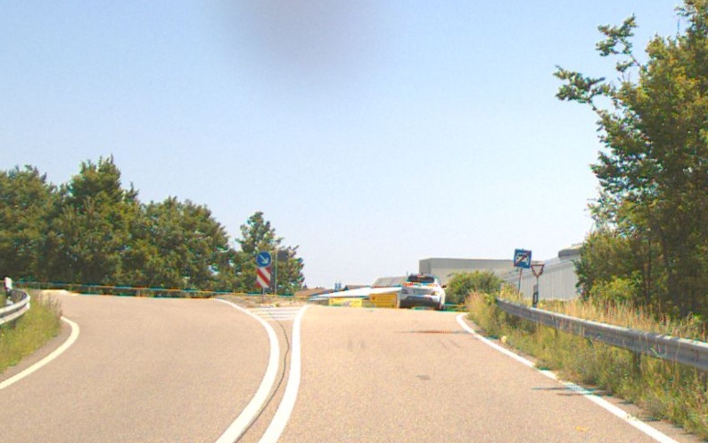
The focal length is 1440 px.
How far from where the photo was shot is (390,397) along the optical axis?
18048 mm

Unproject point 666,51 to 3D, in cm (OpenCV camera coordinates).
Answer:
(909, -476, 4144)

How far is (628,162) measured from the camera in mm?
41536

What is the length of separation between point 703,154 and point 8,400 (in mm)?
21906

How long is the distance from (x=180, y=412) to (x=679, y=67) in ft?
69.3

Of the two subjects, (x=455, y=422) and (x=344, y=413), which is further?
(x=344, y=413)

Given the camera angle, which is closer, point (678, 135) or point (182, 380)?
point (182, 380)

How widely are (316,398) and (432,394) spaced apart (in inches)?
61.6

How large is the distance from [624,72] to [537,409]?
1956cm

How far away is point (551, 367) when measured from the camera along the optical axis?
908 inches

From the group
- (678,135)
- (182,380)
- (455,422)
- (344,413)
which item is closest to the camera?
(455,422)

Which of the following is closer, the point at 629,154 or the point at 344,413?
the point at 344,413

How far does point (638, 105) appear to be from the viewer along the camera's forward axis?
34.7 metres

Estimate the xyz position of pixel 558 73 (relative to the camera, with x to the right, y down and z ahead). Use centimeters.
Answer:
(519, -359, 3642)

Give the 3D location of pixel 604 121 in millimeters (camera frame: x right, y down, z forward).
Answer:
(6425, -2464, 36828)

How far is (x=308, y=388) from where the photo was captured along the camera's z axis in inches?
763

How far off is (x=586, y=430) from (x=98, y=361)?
1371 centimetres

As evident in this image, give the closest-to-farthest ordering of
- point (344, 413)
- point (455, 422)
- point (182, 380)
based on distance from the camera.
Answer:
1. point (455, 422)
2. point (344, 413)
3. point (182, 380)

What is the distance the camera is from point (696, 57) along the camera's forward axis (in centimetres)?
3441

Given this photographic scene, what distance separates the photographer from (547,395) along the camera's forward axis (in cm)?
1827

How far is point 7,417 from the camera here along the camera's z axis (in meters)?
16.5

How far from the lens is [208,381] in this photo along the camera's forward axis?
21.0 metres

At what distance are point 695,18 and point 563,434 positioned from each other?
871 inches
